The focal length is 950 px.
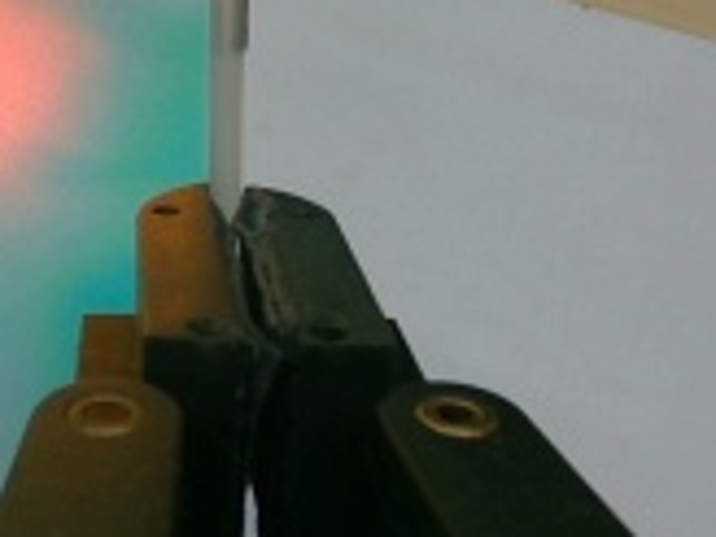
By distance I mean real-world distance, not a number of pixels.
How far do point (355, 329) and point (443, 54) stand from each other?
300 millimetres

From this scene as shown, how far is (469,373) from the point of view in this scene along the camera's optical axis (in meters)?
0.262

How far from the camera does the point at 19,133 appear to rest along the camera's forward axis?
11.0 cm

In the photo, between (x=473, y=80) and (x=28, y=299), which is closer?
(x=28, y=299)

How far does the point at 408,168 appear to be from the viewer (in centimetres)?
32.0

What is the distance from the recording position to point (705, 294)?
29.0 centimetres

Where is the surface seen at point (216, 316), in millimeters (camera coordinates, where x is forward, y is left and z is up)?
(82, 12, -4)

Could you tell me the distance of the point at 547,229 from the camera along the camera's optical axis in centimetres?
30.4

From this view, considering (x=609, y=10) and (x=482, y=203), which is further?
(x=609, y=10)

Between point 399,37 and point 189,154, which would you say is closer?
point 189,154

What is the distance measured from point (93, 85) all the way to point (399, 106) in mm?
239

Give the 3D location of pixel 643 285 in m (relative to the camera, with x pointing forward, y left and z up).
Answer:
(0.291, -0.078, -0.004)

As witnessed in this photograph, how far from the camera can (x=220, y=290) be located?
0.087m

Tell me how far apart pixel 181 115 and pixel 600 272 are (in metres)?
0.200

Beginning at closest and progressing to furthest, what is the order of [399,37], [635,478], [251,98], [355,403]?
[355,403] → [635,478] → [251,98] → [399,37]

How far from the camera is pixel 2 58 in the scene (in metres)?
0.106

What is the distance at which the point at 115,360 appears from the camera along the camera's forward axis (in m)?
0.083

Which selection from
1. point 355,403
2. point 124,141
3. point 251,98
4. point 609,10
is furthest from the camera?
point 609,10

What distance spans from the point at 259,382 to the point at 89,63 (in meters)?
0.050

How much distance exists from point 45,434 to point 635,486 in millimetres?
200

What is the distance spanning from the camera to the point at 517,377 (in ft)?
0.861

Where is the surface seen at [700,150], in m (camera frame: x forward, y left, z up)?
(0.337, -0.108, 0.039)
